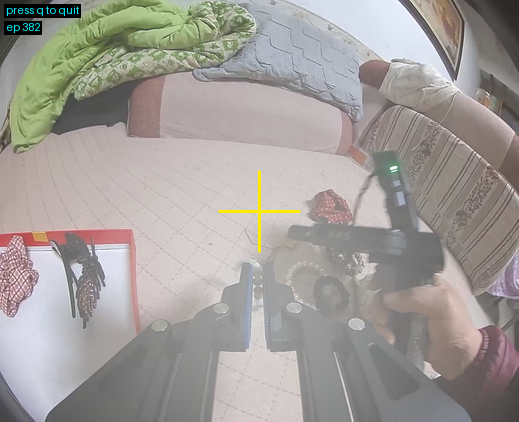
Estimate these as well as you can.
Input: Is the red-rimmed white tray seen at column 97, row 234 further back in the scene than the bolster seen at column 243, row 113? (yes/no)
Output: no
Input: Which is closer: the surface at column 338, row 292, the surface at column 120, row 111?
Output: surface at column 338, row 292
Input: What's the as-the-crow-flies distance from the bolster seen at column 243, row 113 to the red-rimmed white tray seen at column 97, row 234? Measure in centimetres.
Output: 48.3
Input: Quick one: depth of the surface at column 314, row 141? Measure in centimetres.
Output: 64.0
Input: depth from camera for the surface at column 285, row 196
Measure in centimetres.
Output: 36.4
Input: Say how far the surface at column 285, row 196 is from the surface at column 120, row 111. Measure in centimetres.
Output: 52.1
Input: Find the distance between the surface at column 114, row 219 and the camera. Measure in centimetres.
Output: 21.4
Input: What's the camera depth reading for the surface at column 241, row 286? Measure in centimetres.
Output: 9.4
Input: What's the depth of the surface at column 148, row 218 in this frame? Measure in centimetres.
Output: 23.5
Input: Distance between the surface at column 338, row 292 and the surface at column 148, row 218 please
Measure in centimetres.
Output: 26.3
